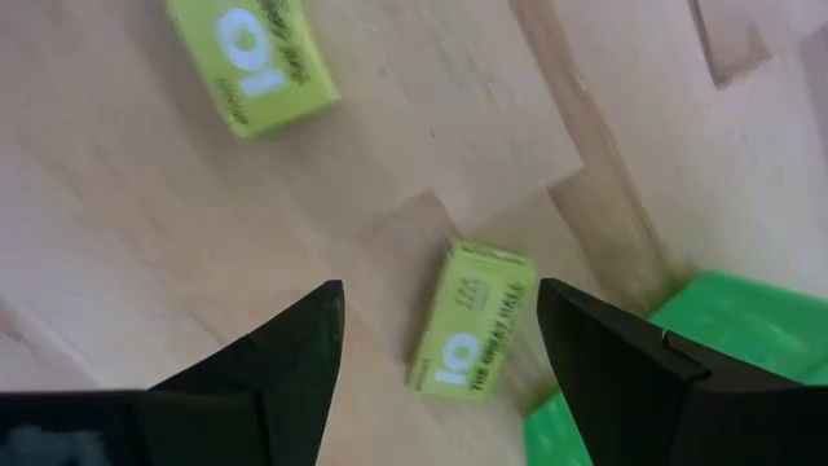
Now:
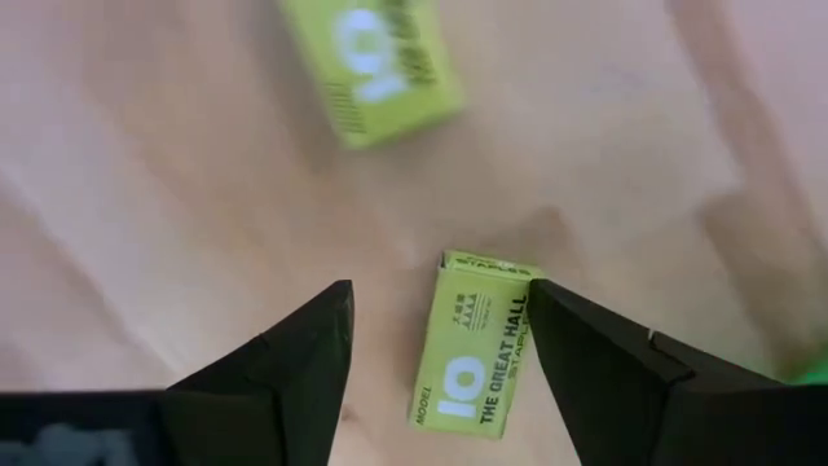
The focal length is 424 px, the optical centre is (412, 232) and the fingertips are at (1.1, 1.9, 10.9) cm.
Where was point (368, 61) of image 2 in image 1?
[248, 58]
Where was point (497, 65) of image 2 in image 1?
[371, 62]
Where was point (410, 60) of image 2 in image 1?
[287, 57]
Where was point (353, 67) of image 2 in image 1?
[234, 64]
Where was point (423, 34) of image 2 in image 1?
[298, 34]
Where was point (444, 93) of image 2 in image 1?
[320, 88]
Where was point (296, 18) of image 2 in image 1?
[180, 18]
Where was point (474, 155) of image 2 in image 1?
[356, 144]
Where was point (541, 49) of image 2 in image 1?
[407, 49]
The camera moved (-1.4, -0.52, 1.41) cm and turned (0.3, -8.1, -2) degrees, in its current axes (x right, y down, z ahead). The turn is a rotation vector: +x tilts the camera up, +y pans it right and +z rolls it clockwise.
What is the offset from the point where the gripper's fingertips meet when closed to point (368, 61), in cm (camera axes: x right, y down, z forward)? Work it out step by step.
Same point in image 1: (248, 58)
Lens distortion: small
Corrected for the turn = (248, 58) rotated by (-0.3, 8.1, 2) degrees = (320, 63)
Parallax in x = 320 − 368 = -48 px
Pixels from centre = 320 − 412 = -92 px
Depth = (focal length × move right − pixels from centre × move ahead) / parallax = (424 × (-1.4) − (-92) × 1.41) / (-48) = (-593.6 − (-129.72)) / (-48) = -463.88 / (-48) = 9.7 cm
Right of the camera = (x − centre x) × depth / focal length = (368 − 412) × 9.7 / 424 = -1.0 cm
Down from the camera = (y − centre y) × depth / focal length = (61 − 232) × 9.7 / 424 = -3.9 cm
From the fingertips = (right, down, depth) − fingertips = (-1.0, -3.9, 9.7) − (1.1, 1.9, 10.9) = (-2.1, -5.8, -1.2) cm
Between the fingers? no
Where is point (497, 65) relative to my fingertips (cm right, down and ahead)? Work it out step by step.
Same point in image 1: (371, 62)
Lens distortion: small
Corrected for the turn = (371, 62) rotated by (-0.3, 8.1, 2) degrees = (437, 65)
Parallax in x = 437 − 497 = -60 px
Pixels from centre = 437 − 412 = 25 px
Depth = (focal length × move right − pixels from centre × move ahead) / parallax = (424 × (-1.4) − 25 × 1.41) / (-60) = (-593.6 − 35.25) / (-60) = -628.85 / (-60) = 10.5 cm
Right of the camera = (x − centre x) × depth / focal length = (497 − 412) × 10.5 / 424 = 2.1 cm
Down from the camera = (y − centre y) × depth / focal length = (65 − 232) × 10.5 / 424 = -4.1 cm
From the fingertips = (right, down, depth) − fingertips = (2.1, -4.1, 10.5) − (1.1, 1.9, 10.9) = (1.0, -6.0, -0.4) cm
Between the fingers? no
